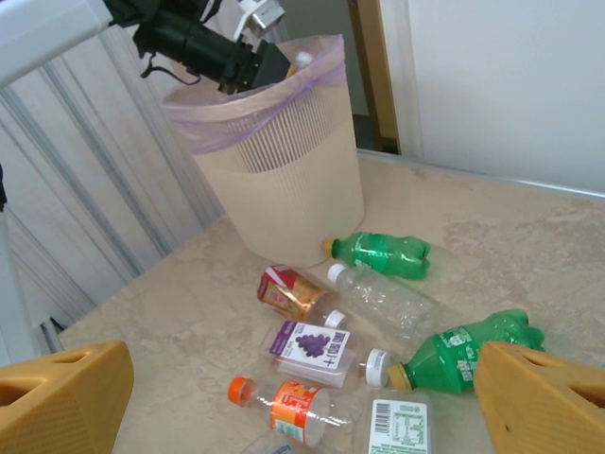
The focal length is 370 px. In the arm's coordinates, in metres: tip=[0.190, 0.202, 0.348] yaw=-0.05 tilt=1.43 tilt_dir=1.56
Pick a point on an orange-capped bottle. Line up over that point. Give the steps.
Orange-capped bottle: at (288, 405)
Where the gripper would land: below the picture
Gap right in the picture ≈ -0.094 m
Gap up in the picture ≈ 0.147 m
Picture right, in the arm's axes = (cos(yaw), sin(yaw)) = (cos(-0.05), sin(-0.05)) = (0.999, -0.050)
Picture up, in the arm's axes = (-sin(yaw), cos(yaw)) = (0.050, 0.999)
Move = gap right · picture right + gap up · picture up = -0.094 · (0.999, -0.050) + 0.147 · (0.050, 0.999) = (-0.087, 0.152) m
New position = tip + move = (0.190, 0.202) + (-0.087, 0.152) = (0.103, 0.354) m
Length of the move = √((-0.087)² + 0.152²) = 0.175 m
Lined up before moving (within 0.02 m)? 0.175 ≥ 0.02, so no
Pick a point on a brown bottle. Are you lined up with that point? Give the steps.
Brown bottle: at (299, 296)
Where the gripper would land: below the picture
Gap right in the picture ≈ -0.086 m
Gap up in the picture ≈ 0.299 m
Picture right, in the arm's axes = (cos(yaw), sin(yaw)) = (cos(-0.05), sin(-0.05)) = (0.999, -0.050)
Picture up, in the arm's axes = (-sin(yaw), cos(yaw)) = (0.050, 0.999)
Move = gap right · picture right + gap up · picture up = -0.086 · (0.999, -0.050) + 0.299 · (0.050, 0.999) = (-0.071, 0.303) m
New position = tip + move = (0.190, 0.202) + (-0.071, 0.303) = (0.119, 0.505) m
Length of the move = √((-0.071)² + 0.303²) = 0.311 m
Lined up (within 0.02 m)? 0.311 ≥ 0.02, so no
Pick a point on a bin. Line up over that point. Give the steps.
Bin: at (284, 180)
Where the gripper would land: below the picture
Gap right in the picture ≈ -0.074 m
Gap up in the picture ≈ 0.405 m
Picture right, in the arm's axes = (cos(yaw), sin(yaw)) = (cos(-0.05), sin(-0.05)) = (0.999, -0.050)
Picture up, in the arm's axes = (-sin(yaw), cos(yaw)) = (0.050, 0.999)
Move = gap right · picture right + gap up · picture up = -0.074 · (0.999, -0.050) + 0.405 · (0.050, 0.999) = (-0.054, 0.408) m
New position = tip + move = (0.190, 0.202) + (-0.054, 0.408) = (0.136, 0.610) m
Length of the move = √((-0.054)² + 0.408²) = 0.412 m
Lined up before moving (within 0.02 m)? 0.412 ≥ 0.02, so no
